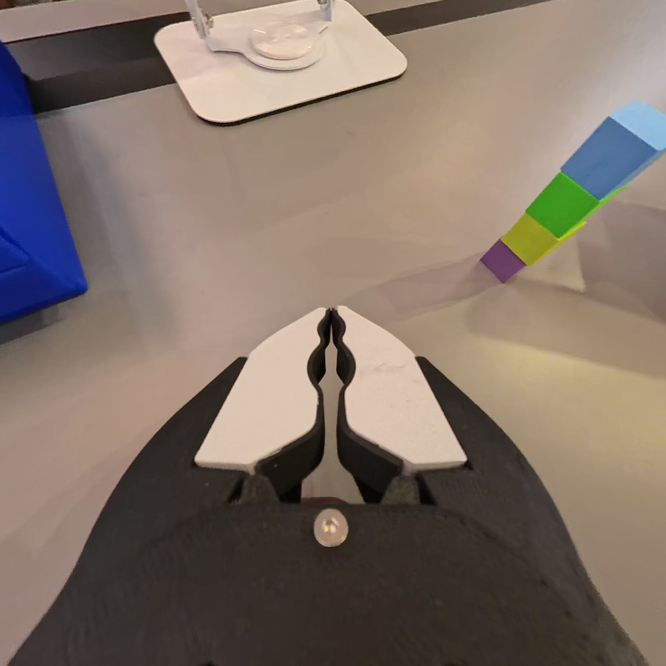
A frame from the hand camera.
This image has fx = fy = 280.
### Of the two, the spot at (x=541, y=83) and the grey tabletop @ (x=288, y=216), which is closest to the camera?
The grey tabletop @ (x=288, y=216)

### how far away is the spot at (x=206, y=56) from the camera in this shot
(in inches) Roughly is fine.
11 inches

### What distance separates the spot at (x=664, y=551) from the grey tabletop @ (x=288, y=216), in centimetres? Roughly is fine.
31 centimetres

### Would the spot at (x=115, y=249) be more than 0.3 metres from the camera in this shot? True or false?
False

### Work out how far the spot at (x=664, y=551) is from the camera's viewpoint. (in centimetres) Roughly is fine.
15 centimetres

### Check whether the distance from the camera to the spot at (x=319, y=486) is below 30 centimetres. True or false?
True

